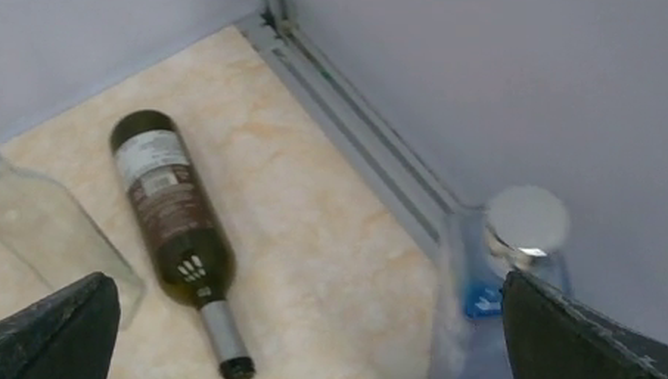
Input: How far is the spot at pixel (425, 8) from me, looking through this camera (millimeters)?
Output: About 525 mm.
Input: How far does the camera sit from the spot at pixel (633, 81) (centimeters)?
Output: Roughly 36.4 cm from the viewpoint.
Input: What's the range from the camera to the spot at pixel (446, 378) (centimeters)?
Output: It's 39.7 cm away.
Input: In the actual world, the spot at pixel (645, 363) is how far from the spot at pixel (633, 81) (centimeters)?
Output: Looks like 31.4 cm.
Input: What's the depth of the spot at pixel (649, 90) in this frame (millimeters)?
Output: Looks like 357 mm.
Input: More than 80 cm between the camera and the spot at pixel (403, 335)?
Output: no
